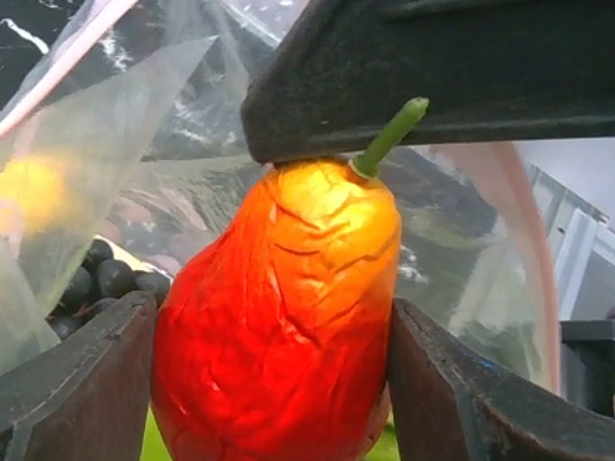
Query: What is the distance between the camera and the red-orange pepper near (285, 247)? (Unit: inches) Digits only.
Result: 4.8
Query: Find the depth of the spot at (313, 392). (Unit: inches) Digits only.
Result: 4.8
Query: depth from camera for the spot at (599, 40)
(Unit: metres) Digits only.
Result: 0.105
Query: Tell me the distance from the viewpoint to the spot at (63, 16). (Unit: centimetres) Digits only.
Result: 48.5
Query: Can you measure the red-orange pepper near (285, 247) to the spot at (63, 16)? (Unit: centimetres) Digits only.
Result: 44.1
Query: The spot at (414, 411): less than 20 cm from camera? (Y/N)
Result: Y.
